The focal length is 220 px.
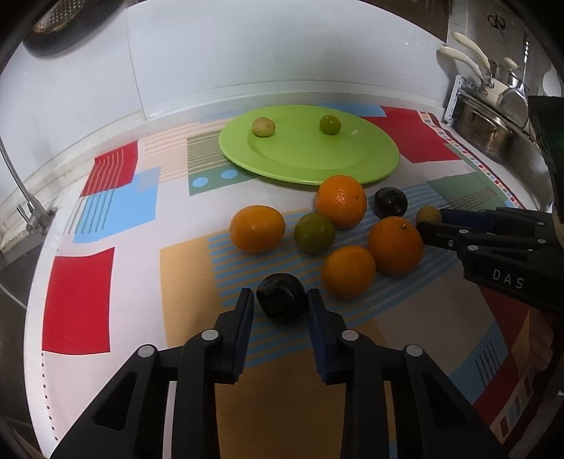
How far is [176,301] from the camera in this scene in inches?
5.10

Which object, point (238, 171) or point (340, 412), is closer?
point (340, 412)

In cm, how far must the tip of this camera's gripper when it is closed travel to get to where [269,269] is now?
2.3

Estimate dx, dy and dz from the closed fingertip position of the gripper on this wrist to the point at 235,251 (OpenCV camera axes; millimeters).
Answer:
(-31, -27, 25)

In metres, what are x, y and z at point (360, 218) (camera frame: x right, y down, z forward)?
(0.059, -0.016, 0.151)

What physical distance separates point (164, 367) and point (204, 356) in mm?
19

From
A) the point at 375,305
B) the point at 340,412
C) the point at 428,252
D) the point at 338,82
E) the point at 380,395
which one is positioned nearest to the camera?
the point at 380,395

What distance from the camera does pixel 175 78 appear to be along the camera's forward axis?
226mm

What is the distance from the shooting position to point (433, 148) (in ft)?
0.94

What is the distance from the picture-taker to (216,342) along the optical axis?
7.4 cm

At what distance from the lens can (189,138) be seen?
0.27 meters

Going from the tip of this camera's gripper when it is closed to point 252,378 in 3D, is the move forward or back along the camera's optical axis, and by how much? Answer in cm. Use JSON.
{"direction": "back", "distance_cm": 2.9}

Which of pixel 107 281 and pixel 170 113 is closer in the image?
pixel 107 281

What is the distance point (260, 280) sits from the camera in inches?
5.53

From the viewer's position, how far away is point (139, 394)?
44 millimetres

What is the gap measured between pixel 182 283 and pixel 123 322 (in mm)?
56

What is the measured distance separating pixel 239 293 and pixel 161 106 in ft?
1.01

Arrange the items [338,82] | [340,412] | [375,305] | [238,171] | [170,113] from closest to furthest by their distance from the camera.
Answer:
[340,412] → [375,305] → [238,171] → [170,113] → [338,82]

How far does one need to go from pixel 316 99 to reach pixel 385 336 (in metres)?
0.37

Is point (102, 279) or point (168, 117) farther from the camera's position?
point (168, 117)

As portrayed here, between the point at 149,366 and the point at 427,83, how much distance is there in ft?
2.19

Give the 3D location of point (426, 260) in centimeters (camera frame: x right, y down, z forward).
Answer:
(12.1, 1.7, 14.8)

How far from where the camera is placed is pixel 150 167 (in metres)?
0.23

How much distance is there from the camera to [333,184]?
14.9cm

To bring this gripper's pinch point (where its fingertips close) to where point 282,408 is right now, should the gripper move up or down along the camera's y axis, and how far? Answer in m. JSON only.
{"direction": "down", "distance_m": 0.056}

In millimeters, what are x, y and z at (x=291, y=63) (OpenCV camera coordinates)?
(20, -287, 266)

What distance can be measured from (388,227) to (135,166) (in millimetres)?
303
